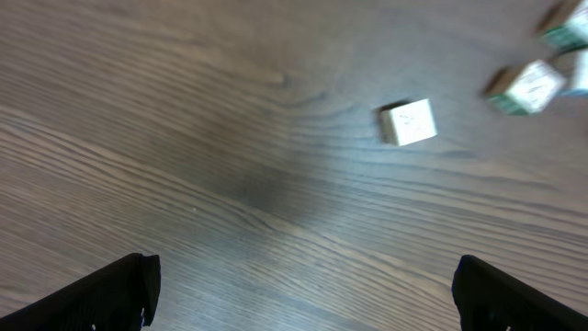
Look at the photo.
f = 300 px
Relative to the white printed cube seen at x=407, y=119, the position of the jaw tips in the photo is lower.
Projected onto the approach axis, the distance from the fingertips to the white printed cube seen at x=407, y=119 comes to 6.3 inches.
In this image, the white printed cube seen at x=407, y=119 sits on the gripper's right.
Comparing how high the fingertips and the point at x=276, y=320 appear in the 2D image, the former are higher.
